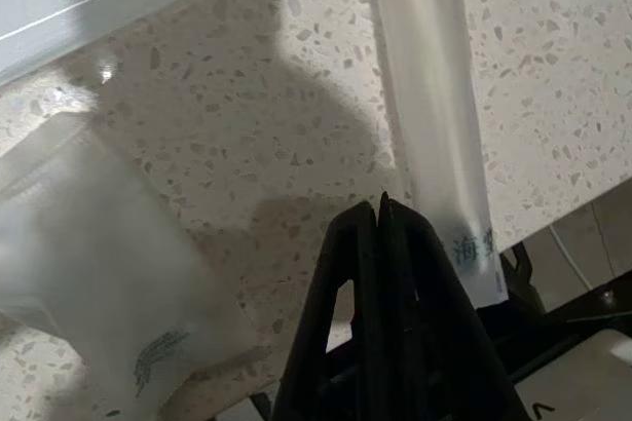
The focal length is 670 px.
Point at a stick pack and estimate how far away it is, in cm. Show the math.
Position in the image: (431, 88)
Opposite edges: (391, 99), (471, 86)
Size in pixels = sqrt((471 - 391)^2 + (99 - 86)^2) = 81 px
Actual size: about 2.7 cm
Depth = focal length * actual size / size in pixels = 670 * 2.7 / 81 = 22.3 cm
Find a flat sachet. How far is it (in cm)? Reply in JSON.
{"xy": [74, 261], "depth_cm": 19.0}
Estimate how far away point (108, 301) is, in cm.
19.4
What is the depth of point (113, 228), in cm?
19.6
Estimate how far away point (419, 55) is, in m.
0.21
